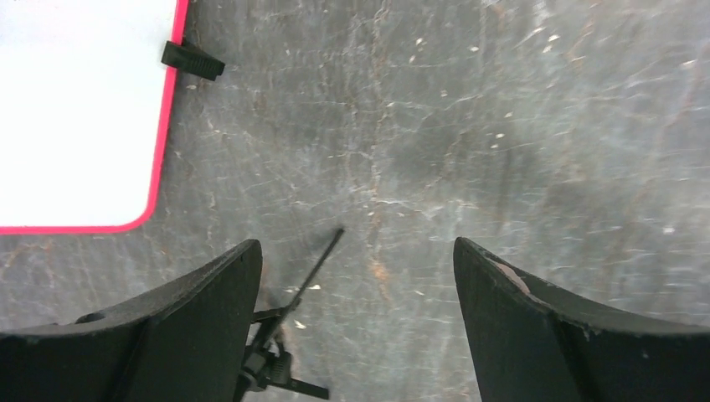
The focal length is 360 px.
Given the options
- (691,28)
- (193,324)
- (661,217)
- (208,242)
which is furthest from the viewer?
(208,242)

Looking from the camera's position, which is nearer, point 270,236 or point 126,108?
point 126,108

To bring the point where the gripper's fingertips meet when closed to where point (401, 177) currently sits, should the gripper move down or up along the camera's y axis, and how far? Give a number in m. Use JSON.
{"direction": "up", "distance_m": 0.035}

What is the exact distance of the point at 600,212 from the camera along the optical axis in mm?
241

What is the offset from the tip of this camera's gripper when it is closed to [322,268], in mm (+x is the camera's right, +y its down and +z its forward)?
(-29, 35, 145)

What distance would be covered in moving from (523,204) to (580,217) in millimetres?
39

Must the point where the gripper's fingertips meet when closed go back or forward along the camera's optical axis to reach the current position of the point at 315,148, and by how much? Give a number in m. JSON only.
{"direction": "forward", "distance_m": 0.103}

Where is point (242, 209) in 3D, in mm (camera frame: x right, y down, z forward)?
(-92, 6, 282)

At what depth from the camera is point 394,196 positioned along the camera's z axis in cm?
25.8

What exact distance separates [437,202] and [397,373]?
0.176 metres

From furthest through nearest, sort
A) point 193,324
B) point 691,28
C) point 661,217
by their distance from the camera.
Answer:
point 661,217 → point 691,28 → point 193,324

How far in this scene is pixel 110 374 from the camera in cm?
6.2

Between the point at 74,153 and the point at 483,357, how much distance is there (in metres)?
0.249

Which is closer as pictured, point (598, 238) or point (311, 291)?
point (598, 238)

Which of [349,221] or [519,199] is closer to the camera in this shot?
[519,199]

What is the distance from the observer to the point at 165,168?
0.907 ft

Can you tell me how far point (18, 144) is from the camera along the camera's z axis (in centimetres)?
20.3

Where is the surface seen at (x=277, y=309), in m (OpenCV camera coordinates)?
(-0.071, 0.092, 0.309)

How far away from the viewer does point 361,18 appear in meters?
0.213

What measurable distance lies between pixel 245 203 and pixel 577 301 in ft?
0.786

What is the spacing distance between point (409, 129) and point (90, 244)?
11.76 inches

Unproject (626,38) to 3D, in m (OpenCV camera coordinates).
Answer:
(0.147, -0.091, 0.198)

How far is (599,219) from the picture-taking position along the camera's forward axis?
244mm

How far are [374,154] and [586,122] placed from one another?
132 mm

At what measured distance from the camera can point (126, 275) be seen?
0.330m

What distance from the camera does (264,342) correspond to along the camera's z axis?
264 mm

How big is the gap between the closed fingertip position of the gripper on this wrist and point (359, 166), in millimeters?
112
